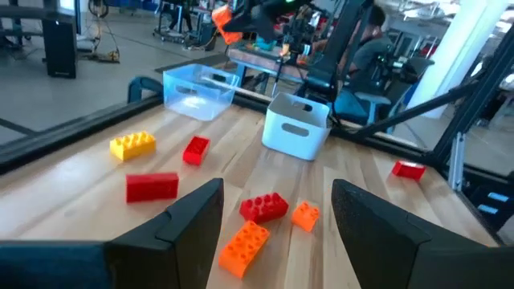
For the yellow-orange block @ (134, 144), the width is 3.9 cm.
The direct distance between the yellow-orange block @ (134, 144) and the red block @ (150, 187) works out to 11.6 cm.
The red block @ (150, 187) is roughly 3.4 cm across.
The small orange block @ (306, 213) is approximately 3.0 cm in width.
In real life, the yellow-orange block @ (134, 144) is about 6.9 cm long.
